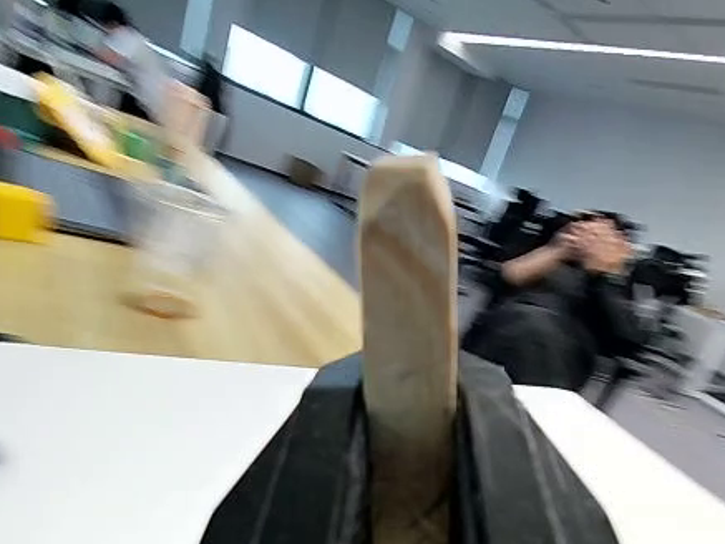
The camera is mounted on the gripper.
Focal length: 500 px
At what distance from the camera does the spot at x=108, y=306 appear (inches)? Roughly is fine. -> 20 in.
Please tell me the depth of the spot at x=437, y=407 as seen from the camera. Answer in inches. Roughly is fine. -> 3 in.
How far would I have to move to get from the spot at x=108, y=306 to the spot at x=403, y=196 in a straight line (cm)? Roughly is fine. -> 50 cm.
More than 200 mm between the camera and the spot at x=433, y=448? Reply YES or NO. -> NO.
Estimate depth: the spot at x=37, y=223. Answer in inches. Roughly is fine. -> 22 in.
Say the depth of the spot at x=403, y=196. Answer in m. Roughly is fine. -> 0.07 m.
